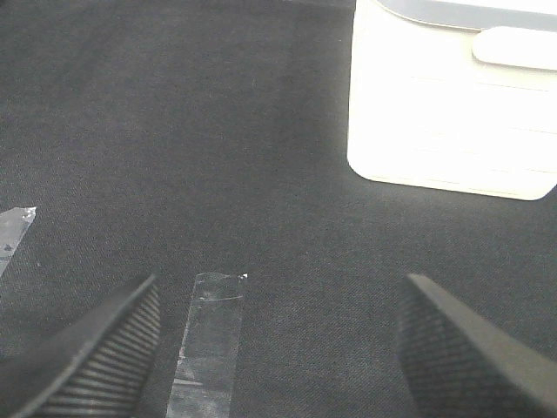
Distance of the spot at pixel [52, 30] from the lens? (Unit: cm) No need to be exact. 62 cm
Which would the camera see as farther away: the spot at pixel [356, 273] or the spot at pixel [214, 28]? the spot at pixel [214, 28]
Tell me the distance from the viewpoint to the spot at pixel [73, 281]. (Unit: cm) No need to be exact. 38 cm
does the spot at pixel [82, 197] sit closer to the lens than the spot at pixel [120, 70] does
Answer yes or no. yes
